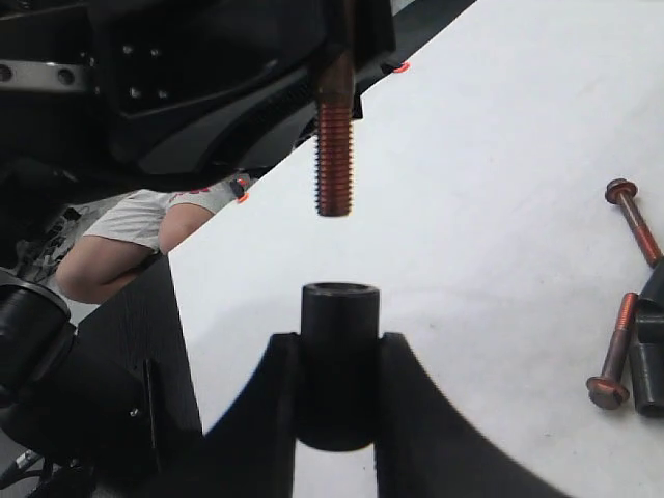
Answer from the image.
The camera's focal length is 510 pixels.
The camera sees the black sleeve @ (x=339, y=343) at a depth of 10.5 cm.
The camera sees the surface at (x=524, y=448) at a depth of 28.4 cm.
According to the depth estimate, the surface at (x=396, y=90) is 69.9 cm from the camera.
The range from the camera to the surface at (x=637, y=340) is 28.6 cm.
